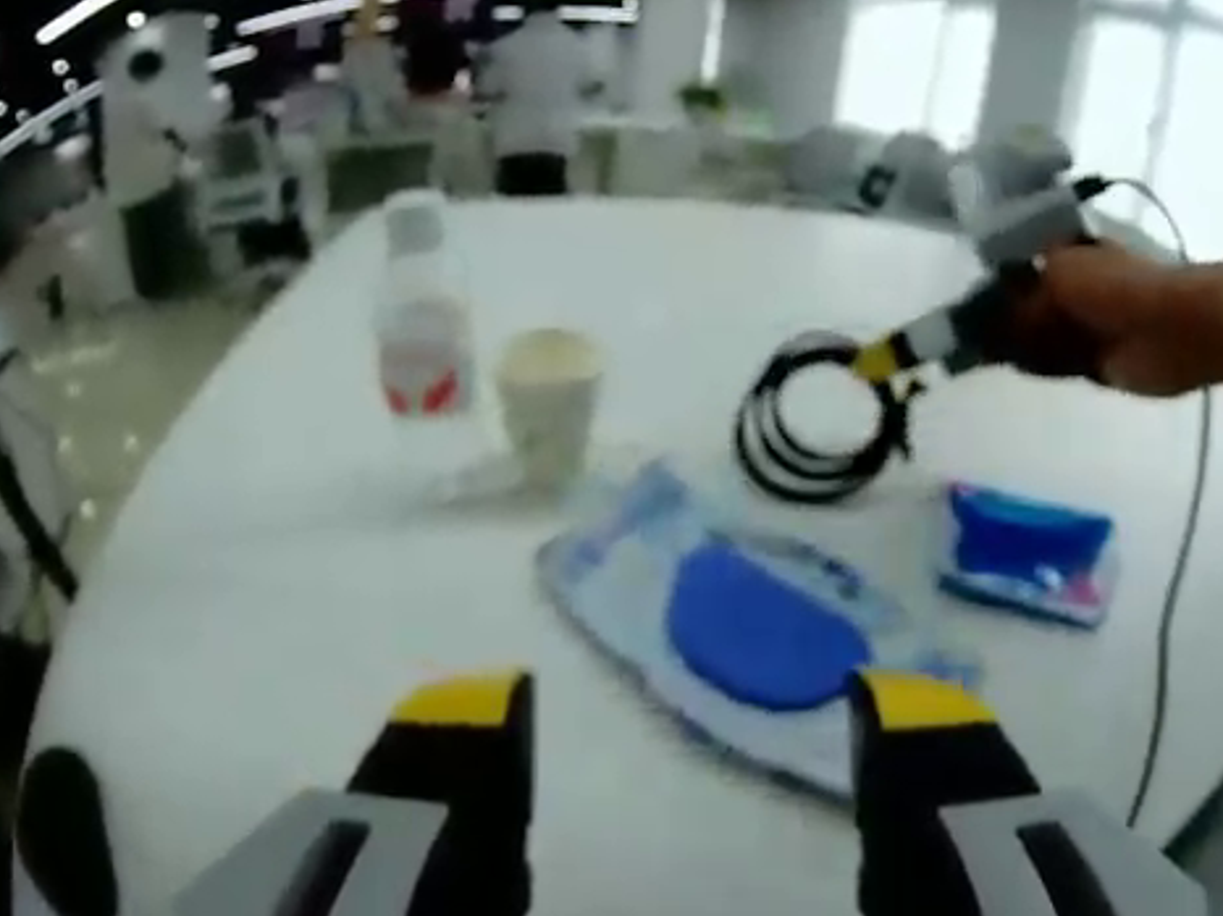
Is the paper cup narrower than a width of 30 mm? (yes/no)
=> No
If the small blue packet were picked up and set down at the plastic bottle, which way would it have moved across the image: left or right?
=> Left
Moving the blue-and-white wipes pack toward the plastic bottle: is that a move to the left or to the right in this view?
=> Left
To reach the small blue packet, does the paper cup need to go left or right, judging by the image?
=> Right
On the screen, to get to the plastic bottle, which vertical direction does the small blue packet need to take?
=> Up
